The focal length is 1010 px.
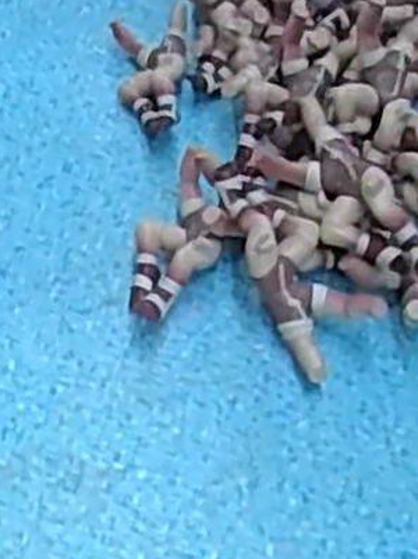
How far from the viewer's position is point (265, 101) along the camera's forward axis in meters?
0.336

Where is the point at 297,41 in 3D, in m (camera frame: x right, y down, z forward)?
(0.030, -0.082, 0.343)

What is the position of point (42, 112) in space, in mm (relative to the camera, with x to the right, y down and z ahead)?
(-59, -60, 354)

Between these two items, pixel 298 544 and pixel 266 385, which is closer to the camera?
pixel 298 544

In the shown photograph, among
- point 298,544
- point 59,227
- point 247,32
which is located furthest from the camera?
point 247,32

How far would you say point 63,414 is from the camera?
0.273 m

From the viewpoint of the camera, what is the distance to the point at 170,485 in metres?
0.262

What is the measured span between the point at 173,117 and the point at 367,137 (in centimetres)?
6.6

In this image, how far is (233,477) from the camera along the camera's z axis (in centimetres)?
26.6

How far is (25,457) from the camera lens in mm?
263

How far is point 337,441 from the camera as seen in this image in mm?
277

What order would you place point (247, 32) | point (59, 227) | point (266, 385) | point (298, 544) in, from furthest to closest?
point (247, 32), point (59, 227), point (266, 385), point (298, 544)

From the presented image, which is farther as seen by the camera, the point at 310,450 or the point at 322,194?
the point at 322,194

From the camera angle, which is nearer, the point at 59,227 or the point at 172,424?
the point at 172,424

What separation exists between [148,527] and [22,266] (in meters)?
0.091

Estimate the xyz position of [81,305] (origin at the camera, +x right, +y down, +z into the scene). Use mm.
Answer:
(-38, 8, 297)

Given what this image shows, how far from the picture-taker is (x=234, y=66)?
0.357 meters

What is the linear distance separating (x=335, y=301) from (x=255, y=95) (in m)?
0.086

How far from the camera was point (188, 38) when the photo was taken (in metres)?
0.373

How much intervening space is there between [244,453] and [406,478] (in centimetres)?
4.2

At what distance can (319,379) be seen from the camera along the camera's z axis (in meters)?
0.285

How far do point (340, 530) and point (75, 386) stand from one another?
0.257 feet

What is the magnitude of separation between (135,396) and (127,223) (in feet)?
0.210
